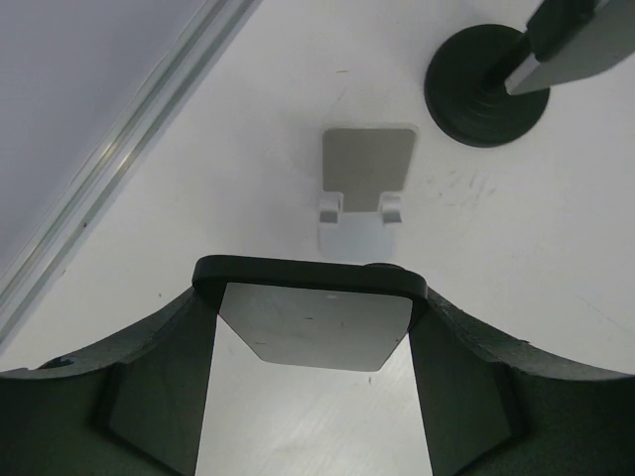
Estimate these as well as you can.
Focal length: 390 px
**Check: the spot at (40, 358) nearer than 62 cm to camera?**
yep

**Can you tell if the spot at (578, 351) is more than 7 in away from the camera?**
yep

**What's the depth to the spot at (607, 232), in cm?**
35.1 cm

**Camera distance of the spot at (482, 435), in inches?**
3.1 in

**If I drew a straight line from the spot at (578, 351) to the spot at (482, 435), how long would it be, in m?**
0.338 m

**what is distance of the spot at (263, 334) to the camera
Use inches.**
6.6 in

